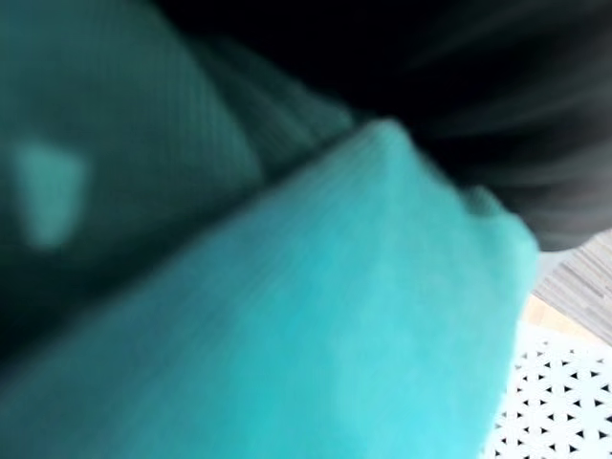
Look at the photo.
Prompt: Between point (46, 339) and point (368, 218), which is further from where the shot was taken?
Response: point (368, 218)

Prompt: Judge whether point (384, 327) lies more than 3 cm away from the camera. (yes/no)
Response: yes

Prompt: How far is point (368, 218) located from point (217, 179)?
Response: 3.1 cm

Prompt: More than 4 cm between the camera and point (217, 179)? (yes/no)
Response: yes

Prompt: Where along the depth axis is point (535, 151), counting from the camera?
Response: 6.8 cm

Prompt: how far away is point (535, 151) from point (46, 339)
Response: 9.9 cm

